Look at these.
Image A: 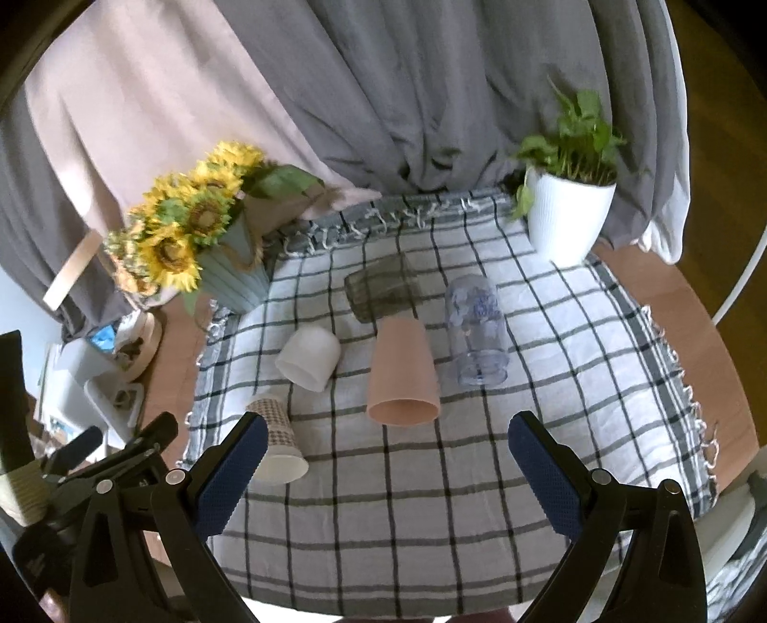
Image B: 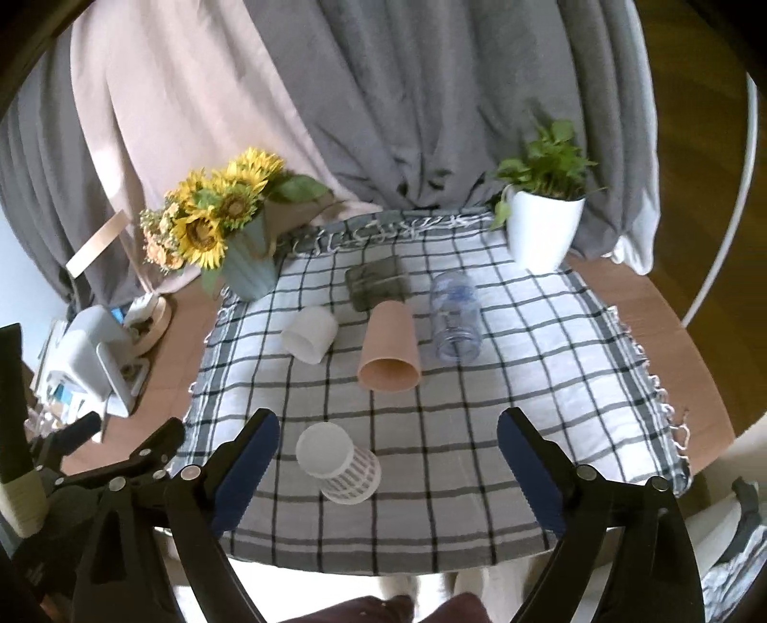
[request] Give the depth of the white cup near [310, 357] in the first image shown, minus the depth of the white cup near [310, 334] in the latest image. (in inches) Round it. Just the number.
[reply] -2
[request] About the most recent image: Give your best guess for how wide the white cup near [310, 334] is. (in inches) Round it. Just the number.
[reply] 3
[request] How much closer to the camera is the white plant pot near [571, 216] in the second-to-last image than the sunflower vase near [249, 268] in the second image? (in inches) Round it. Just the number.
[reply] 6
